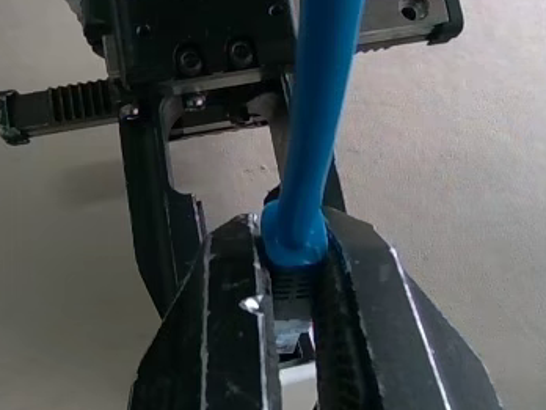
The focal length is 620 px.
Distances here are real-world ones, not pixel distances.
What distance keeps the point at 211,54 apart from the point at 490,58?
14.5 centimetres

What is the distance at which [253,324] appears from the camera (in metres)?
0.07

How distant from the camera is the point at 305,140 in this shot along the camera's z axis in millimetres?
70

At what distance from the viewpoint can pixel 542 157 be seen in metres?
0.20

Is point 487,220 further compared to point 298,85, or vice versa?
point 487,220

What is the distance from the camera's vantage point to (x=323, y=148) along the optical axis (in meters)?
0.07

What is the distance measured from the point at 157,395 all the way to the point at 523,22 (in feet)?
0.73

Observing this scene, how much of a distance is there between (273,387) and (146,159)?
75 mm

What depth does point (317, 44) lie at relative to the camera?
6.1 centimetres

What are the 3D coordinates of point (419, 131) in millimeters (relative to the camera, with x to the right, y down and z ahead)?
(48, -25, 208)

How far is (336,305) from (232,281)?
0.01m

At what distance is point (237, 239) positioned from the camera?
82 mm

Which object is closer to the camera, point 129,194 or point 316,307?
point 316,307

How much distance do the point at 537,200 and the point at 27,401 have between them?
0.515ft

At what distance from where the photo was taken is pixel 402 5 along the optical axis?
139mm

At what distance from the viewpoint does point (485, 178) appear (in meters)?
0.20

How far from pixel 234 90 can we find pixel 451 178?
0.317ft

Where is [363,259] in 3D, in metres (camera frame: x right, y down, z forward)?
(0.011, 0.007, 0.078)

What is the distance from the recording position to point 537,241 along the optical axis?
18.9 centimetres

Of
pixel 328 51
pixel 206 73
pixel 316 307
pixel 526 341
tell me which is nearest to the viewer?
pixel 328 51

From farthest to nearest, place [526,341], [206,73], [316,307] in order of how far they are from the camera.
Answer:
1. [526,341]
2. [206,73]
3. [316,307]

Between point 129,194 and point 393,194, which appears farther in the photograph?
point 393,194

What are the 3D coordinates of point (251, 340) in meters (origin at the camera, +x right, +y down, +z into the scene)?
(-0.002, 0.014, 0.066)
